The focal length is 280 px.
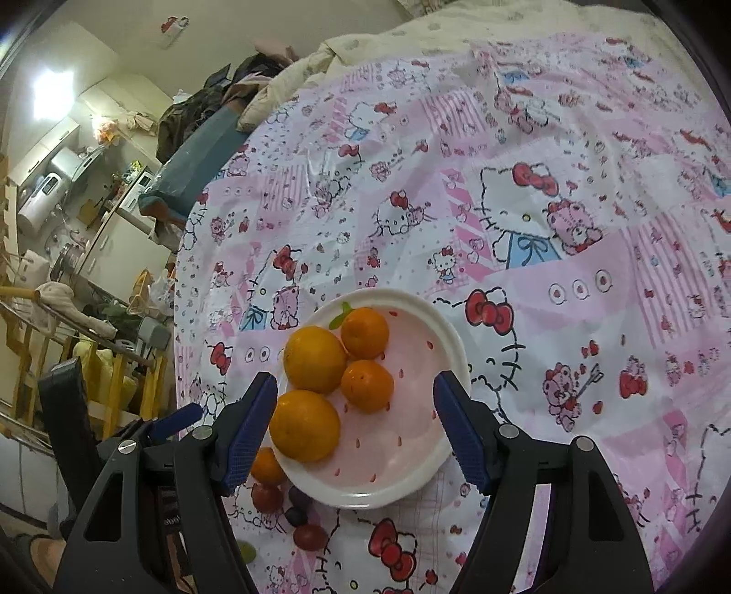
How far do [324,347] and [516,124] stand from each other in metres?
0.340

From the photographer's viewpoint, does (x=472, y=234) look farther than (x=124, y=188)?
No

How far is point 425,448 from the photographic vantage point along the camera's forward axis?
18.8cm

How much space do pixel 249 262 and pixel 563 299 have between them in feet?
1.359

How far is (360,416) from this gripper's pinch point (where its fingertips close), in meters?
0.128

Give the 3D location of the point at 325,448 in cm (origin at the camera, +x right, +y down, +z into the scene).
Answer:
(-2.4, 12.1, 21.6)

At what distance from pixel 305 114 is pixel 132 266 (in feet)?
7.474

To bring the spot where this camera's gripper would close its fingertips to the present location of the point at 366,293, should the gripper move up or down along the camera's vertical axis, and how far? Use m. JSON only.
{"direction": "up", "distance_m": 0.047}

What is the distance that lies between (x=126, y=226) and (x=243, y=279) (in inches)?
97.33

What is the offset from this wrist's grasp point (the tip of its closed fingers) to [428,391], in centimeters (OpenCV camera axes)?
(5.9, 3.4, 8.7)

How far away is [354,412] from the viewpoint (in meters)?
0.245

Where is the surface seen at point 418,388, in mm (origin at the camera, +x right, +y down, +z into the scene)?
(53, 70, 224)

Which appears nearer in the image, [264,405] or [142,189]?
[264,405]

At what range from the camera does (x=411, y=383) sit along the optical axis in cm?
23.0

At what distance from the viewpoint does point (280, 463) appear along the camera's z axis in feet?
0.741

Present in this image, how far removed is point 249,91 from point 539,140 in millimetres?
835

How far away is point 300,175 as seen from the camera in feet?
1.498

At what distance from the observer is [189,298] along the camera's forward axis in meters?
0.456

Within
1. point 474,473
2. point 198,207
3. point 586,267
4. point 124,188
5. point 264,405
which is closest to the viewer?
point 474,473

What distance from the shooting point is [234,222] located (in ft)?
1.544

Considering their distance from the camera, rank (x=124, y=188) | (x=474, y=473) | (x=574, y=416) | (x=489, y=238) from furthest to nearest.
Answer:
(x=124, y=188) → (x=489, y=238) → (x=574, y=416) → (x=474, y=473)

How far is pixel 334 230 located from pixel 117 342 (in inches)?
86.89

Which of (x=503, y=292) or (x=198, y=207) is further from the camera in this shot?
(x=198, y=207)

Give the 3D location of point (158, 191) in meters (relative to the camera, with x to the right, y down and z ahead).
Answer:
(-0.373, -0.215, 0.410)

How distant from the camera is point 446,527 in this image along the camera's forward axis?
0.476 ft

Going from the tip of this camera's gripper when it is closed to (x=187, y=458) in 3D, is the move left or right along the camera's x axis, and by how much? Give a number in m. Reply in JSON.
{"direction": "left", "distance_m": 0.048}

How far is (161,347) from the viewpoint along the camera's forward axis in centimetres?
157.0
